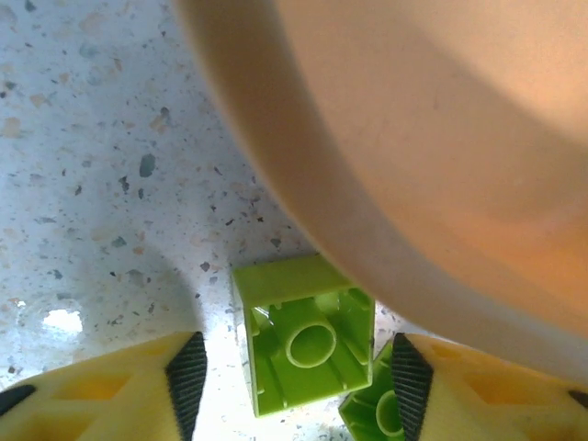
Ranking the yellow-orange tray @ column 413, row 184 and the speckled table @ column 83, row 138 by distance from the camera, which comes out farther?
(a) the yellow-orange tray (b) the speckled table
a
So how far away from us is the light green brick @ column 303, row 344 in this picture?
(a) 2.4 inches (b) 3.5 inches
b
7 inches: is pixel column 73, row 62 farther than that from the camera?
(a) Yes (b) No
b
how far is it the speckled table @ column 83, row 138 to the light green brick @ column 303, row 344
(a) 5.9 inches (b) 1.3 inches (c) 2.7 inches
c
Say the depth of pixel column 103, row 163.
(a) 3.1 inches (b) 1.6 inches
a
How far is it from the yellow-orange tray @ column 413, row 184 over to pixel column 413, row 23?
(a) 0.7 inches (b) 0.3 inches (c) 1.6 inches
c
